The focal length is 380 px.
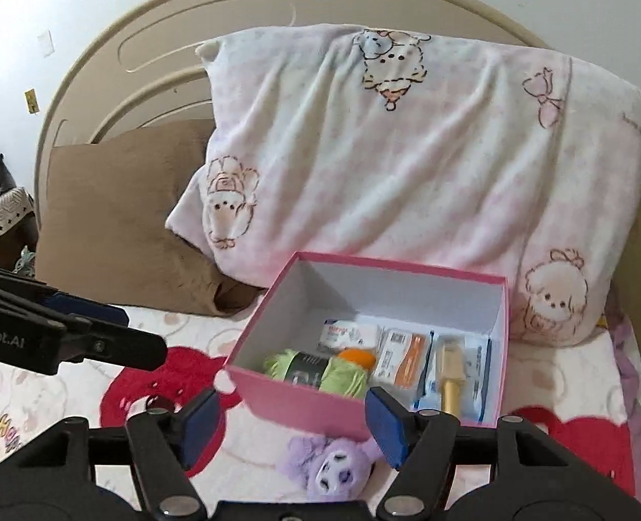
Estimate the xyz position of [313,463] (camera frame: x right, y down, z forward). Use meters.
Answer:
(-0.005, 0.210, 0.357)

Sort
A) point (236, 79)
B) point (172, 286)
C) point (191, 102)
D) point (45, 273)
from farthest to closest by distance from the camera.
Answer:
1. point (45, 273)
2. point (191, 102)
3. point (172, 286)
4. point (236, 79)

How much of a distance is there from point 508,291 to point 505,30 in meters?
0.359

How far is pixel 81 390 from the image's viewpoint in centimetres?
50.3

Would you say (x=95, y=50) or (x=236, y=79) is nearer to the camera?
(x=236, y=79)

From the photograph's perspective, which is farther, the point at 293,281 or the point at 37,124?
the point at 37,124

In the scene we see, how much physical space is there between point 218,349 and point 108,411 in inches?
7.83

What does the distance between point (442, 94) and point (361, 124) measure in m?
0.109

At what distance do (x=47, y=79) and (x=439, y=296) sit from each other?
3.930ft

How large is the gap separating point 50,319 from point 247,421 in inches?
14.32

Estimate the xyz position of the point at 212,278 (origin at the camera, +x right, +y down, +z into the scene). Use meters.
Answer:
(-0.167, 0.026, 0.576)

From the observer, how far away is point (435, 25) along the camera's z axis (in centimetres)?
44.8

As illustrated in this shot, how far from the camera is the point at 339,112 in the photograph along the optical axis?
458 mm

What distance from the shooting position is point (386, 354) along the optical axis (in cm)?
45.3

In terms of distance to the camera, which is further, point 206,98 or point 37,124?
point 37,124

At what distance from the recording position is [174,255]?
60.1 cm

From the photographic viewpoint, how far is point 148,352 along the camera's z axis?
166 mm

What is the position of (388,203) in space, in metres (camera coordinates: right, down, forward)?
(0.087, -0.073, 0.477)

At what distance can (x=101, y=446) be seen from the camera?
73 millimetres

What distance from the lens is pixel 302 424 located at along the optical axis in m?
0.405

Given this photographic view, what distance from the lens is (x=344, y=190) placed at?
493 millimetres

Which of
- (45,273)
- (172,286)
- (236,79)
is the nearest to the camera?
(236,79)

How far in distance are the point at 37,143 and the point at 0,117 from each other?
0.468m
